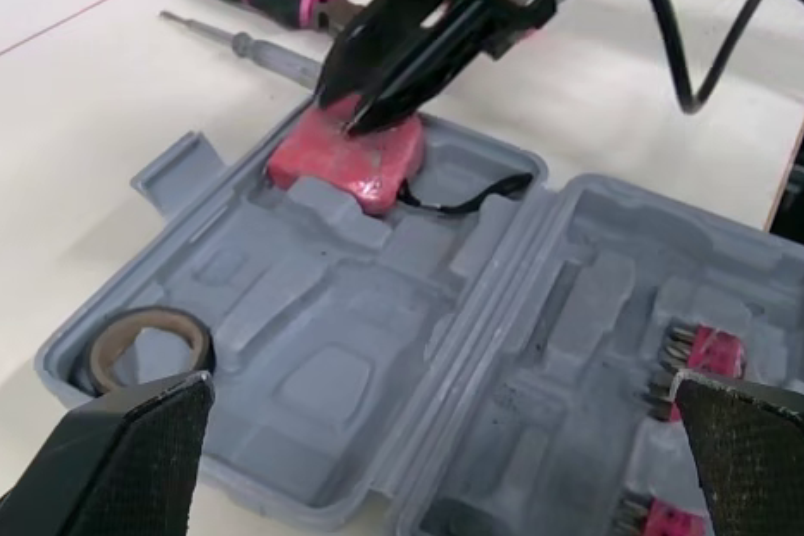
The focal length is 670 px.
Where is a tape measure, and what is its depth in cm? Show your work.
Position in the image: (350, 161)
Endpoints: (290, 134), (417, 172)
Span in the image = √((417 − 290)² + (172 − 134)²) = 133 px
Real span ≈ 6.0 cm
Depth = focal length × real span ÷ span in the image = 670 × 6.0 ÷ 133 = 30.2 cm
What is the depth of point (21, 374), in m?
0.233
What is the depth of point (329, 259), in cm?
27.1
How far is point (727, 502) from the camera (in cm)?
8.9
